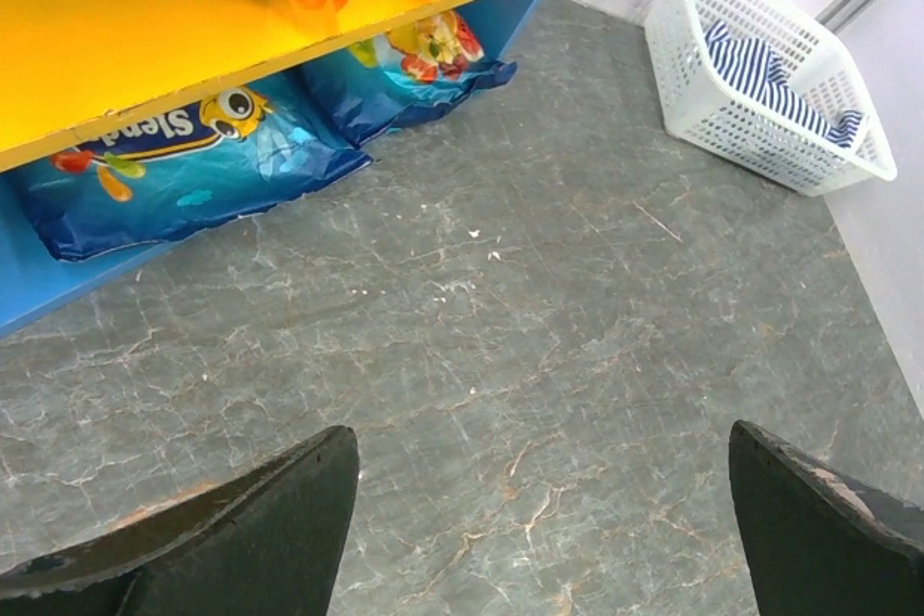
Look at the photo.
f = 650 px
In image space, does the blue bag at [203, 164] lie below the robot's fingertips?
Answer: No.
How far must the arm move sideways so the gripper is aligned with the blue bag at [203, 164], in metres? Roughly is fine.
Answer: 0.20 metres left.
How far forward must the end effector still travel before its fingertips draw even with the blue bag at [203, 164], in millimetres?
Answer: Approximately 251 millimetres.
